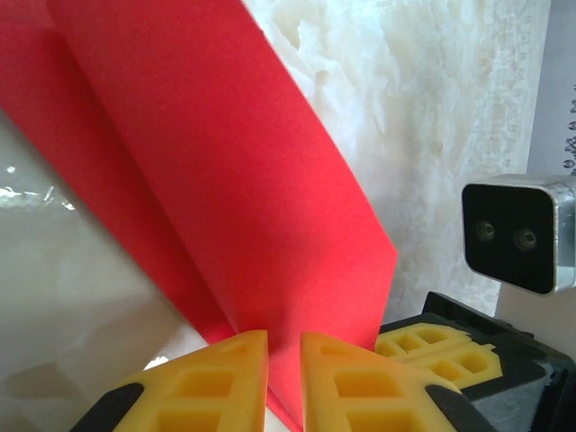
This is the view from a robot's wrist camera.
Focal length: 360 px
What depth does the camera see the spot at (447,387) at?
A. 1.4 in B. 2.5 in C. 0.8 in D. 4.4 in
B.

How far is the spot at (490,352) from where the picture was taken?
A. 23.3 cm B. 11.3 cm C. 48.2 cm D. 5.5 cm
B.

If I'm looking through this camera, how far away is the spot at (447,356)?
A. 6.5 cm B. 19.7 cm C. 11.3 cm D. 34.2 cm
C.

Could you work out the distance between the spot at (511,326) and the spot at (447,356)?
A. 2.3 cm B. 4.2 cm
B.

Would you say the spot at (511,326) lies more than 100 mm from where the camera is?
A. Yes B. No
A.

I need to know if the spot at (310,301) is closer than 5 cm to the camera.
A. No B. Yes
A.

